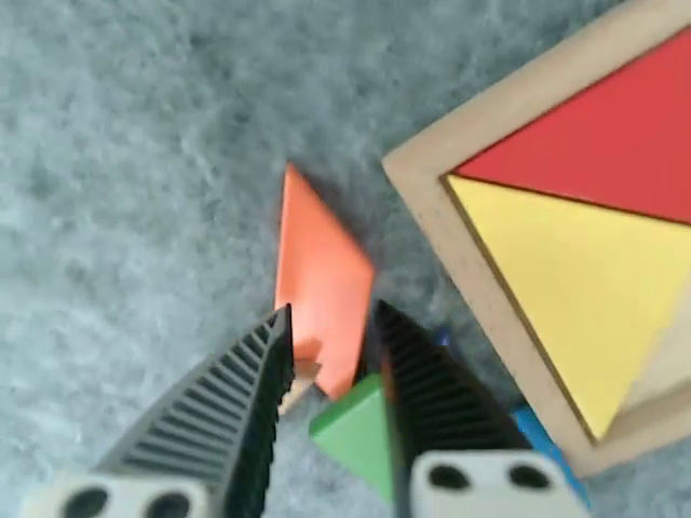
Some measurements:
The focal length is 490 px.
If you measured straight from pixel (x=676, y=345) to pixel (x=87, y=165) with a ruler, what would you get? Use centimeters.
Close to 17.2 centimeters.

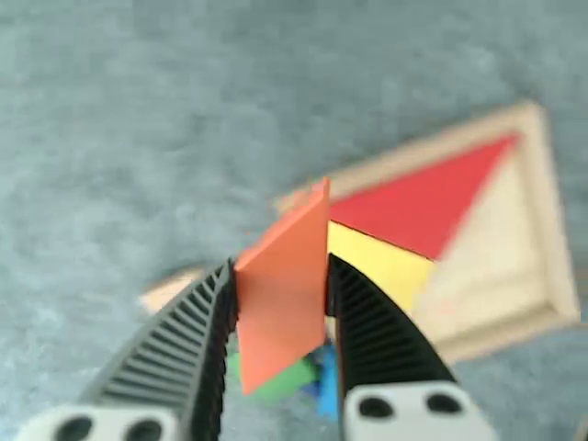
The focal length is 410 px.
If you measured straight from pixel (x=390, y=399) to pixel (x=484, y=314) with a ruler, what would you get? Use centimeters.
Close to 16.8 centimeters.

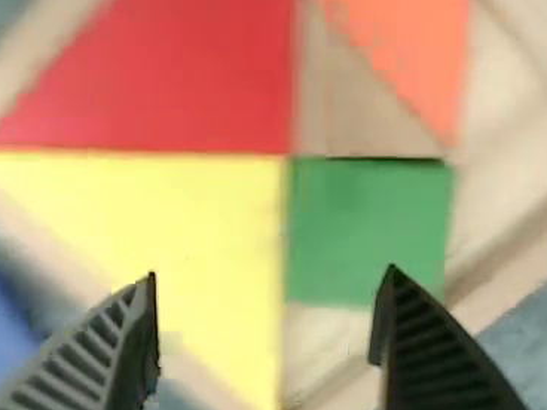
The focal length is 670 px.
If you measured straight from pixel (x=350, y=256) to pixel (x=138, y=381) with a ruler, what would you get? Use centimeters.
Close to 6.4 centimeters.

